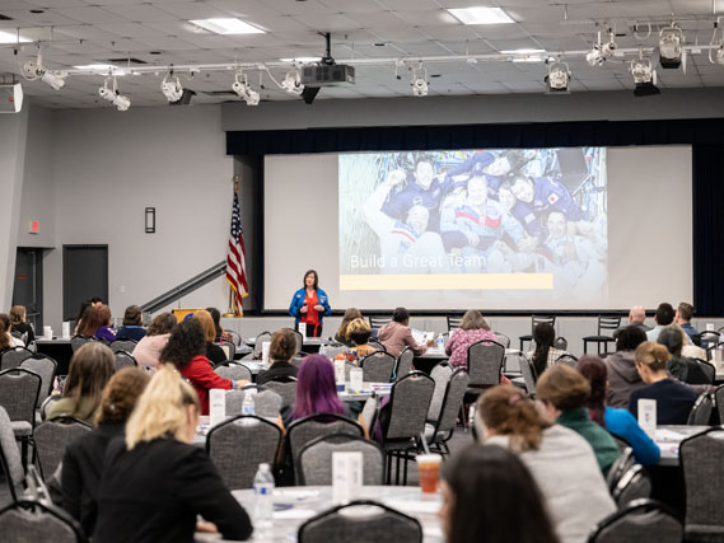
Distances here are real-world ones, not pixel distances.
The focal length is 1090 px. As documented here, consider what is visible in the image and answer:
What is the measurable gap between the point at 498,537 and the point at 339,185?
59.2ft

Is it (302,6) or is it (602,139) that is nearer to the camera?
(302,6)

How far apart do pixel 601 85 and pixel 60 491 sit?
581 inches

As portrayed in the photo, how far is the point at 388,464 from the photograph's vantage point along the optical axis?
859 cm

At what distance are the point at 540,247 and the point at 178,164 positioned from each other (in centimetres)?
679

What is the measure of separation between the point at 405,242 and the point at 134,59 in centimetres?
614

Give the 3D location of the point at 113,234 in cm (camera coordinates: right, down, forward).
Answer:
(-466, -69, 2044)

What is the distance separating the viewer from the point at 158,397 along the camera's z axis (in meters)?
3.81

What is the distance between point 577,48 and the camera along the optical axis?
599 inches

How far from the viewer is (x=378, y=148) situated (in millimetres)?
19577

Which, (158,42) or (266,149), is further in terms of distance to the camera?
(266,149)

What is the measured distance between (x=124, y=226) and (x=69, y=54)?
5624mm

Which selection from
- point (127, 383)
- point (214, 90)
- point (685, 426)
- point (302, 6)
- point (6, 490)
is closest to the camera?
point (127, 383)

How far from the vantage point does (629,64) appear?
1587cm

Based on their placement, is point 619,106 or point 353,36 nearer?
point 353,36

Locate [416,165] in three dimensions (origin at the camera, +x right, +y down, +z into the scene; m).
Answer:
(0.98, -1.89, 19.46)

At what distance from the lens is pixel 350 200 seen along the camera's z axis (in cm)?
1980

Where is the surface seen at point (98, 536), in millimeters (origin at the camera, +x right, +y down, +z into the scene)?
(-902, 906, 3726)

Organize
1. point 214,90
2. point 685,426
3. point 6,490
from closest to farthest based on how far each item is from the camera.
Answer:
point 685,426 → point 6,490 → point 214,90

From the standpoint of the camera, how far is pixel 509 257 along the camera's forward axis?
19.1 meters

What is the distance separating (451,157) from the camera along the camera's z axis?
19353 millimetres

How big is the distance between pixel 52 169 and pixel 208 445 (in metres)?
16.1

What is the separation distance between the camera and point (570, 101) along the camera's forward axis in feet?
61.8
